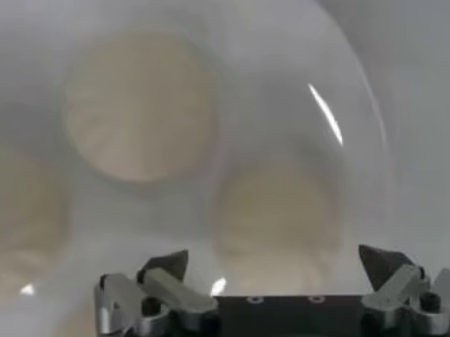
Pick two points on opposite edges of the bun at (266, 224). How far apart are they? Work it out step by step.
True span ~ 7.8 cm
Endpoints: (216, 224), (338, 224)
Apparent span = 338 - 216 = 122 px
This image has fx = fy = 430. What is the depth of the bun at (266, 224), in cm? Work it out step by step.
Depth = focal length * true span / apparent span = 430 * 7.8 / 122 = 27.5 cm
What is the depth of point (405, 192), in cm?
29.4
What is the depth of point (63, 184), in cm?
22.6
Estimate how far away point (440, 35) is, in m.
0.30
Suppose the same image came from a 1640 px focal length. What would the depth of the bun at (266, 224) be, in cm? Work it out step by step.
Depth = focal length * true span / apparent span = 1640 * 7.8 / 122 = 104.9 cm
